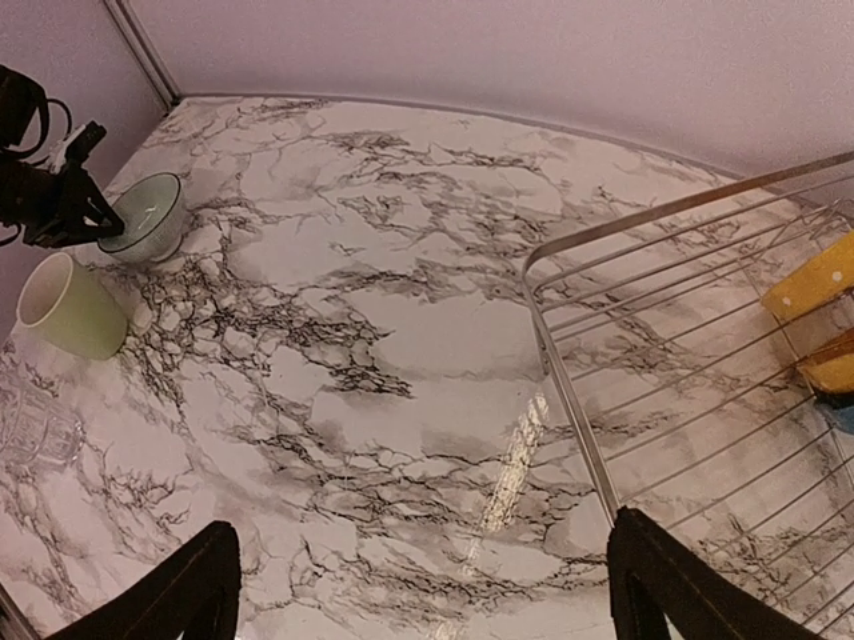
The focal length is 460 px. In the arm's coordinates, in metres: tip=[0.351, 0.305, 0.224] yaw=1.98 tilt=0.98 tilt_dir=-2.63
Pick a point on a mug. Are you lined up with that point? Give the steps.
Mug: pixel (67, 307)
Where the gripper would land if lowered straight down: (468, 553)
Error right in the image ≈ -0.327 m
Error up in the image ≈ 0.170 m
Image right, in the arm's axes = (cos(yaw), sin(yaw)) = (cos(1.98), sin(1.98)) = (-0.398, 0.917)
Image up, in the arm's axes = (-sin(yaw), cos(yaw)) = (-0.917, -0.398)
Move = error right × image right + error up × image up = -0.327 × (-0.398, 0.917) + 0.170 × (-0.917, -0.398) = (-0.026, -0.368) m
New position = tip + move = (0.351, 0.305) + (-0.026, -0.368) = (0.325, -0.063) m
Distance to move = √((-0.026)² + (-0.368)²) = 0.369 m
Lined up (within 0.02 m)? 0.369 ≥ 0.02, so no
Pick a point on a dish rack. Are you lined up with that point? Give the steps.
Dish rack: pixel (701, 432)
Where the gripper would land if lowered straight down: (468, 553)
Error right in the image ≈ 0.177 m
Error up in the image ≈ 0.065 m
Image right, in the arm's axes = (cos(yaw), sin(yaw)) = (cos(1.98), sin(1.98)) = (-0.398, 0.917)
Image up, in the arm's axes = (-sin(yaw), cos(yaw)) = (-0.917, -0.398)
Move = error right × image right + error up × image up = 0.177 × (-0.398, 0.917) + 0.065 × (-0.917, -0.398) = (-0.130, 0.136) m
New position = tip + move = (0.351, 0.305) + (-0.130, 0.136) = (0.221, 0.441) m
Distance to move = √((-0.130)² + 0.136²) = 0.188 m
Lined up (within 0.02 m)? 0.188 ≥ 0.02, so no
